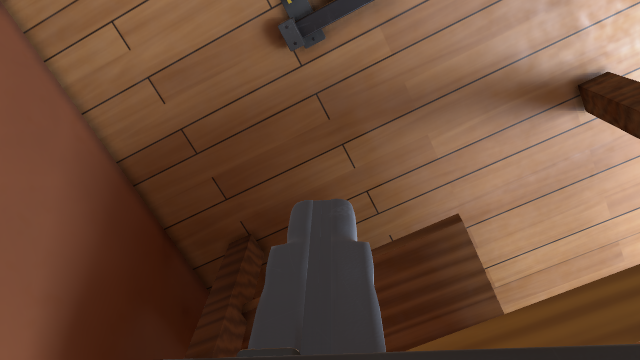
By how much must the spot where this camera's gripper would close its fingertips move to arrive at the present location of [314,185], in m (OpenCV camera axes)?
(-0.017, 0.000, 1.212)

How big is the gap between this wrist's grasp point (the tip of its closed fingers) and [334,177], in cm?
120.2

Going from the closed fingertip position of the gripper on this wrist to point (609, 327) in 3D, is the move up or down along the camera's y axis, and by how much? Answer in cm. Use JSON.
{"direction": "down", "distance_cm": 15.9}

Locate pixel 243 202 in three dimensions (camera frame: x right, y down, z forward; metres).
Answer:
(-0.225, 0.066, 1.402)

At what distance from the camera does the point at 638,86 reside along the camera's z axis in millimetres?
1086

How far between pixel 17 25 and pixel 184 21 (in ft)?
1.413

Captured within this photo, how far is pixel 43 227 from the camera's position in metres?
1.014

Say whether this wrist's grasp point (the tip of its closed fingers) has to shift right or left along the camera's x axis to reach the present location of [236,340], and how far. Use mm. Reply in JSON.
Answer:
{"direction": "left", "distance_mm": 192}

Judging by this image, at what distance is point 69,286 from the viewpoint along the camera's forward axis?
101.1cm

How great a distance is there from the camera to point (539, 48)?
1.214m

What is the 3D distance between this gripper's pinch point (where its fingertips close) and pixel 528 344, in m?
0.540

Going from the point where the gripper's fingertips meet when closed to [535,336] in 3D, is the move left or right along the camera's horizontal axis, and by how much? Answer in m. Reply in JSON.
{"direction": "right", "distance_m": 0.271}

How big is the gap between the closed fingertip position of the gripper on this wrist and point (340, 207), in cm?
1.5

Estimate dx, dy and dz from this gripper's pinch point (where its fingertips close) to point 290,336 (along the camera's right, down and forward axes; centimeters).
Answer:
(-0.7, 1.6, -6.6)

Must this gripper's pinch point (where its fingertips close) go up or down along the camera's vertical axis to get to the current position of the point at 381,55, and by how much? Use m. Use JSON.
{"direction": "up", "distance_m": 0.337}

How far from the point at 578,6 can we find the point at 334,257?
130.5cm

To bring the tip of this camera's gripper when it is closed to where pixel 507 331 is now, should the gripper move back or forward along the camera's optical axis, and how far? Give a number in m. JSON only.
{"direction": "forward", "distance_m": 0.466}

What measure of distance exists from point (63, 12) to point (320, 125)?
714mm

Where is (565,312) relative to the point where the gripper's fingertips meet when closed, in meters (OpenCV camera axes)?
(0.313, 0.154, 0.448)

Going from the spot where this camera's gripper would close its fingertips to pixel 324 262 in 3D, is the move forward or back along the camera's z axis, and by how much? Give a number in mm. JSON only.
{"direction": "back", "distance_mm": 40}
